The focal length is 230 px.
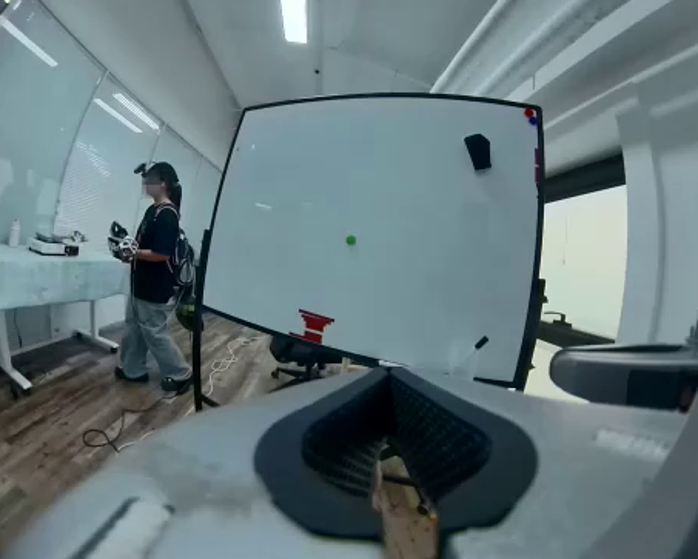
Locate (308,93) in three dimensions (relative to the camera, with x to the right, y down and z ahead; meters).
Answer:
(-0.586, -2.379, 2.436)

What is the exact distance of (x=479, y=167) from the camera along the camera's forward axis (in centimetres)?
54.0

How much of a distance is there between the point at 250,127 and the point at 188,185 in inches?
116.38

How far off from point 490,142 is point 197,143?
3.655m

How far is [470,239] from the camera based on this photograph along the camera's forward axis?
0.583 metres

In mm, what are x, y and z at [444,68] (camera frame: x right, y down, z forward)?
(854, -1960, 1517)

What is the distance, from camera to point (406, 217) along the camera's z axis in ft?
2.097

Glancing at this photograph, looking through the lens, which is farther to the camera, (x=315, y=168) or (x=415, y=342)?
(x=315, y=168)

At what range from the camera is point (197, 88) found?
208.1cm

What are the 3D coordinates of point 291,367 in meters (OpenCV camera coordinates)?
(-0.516, 0.794, 2.071)

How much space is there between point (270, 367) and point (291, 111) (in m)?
2.049

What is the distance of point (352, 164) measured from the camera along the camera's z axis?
0.686 m

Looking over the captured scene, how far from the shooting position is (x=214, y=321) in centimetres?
269.2

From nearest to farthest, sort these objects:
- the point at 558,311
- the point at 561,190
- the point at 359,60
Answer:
the point at 561,190 < the point at 558,311 < the point at 359,60

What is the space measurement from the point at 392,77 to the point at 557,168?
1.970 meters

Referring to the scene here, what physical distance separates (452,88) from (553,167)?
2.088ft

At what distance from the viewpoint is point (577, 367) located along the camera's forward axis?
0.346 feet

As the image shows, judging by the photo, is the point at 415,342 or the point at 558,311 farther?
the point at 558,311

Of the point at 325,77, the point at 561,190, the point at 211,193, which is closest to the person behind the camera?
the point at 561,190

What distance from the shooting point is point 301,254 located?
2.480ft

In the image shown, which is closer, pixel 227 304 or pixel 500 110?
pixel 500 110

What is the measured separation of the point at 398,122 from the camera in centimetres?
62.9

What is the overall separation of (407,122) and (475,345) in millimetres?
698
